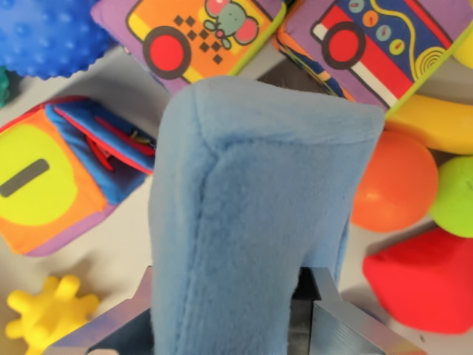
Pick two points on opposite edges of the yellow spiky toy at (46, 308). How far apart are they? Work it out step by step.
Real span ≈ 7.6 cm
Endpoints: (7, 337), (79, 286)
Span in pixels = sqrt((79 - 7)^2 + (337 - 286)^2) = 88 px
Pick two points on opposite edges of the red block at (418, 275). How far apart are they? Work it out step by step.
Real span ≈ 7.9 cm
Endpoints: (418, 236), (418, 328)
Span in pixels = 328 - 236 = 92 px
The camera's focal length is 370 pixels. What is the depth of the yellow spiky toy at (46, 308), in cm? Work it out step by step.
Distance from the camera = focal length * real span / span in pixels = 370 * 7.6 / 88 = 32.0 cm
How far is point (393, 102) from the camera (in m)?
0.21
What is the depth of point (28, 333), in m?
0.29
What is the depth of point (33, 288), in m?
0.34
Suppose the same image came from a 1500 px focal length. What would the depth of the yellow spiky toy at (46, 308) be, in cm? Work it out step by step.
Distance from the camera = focal length * real span / span in pixels = 1500 * 7.6 / 88 = 129.5 cm
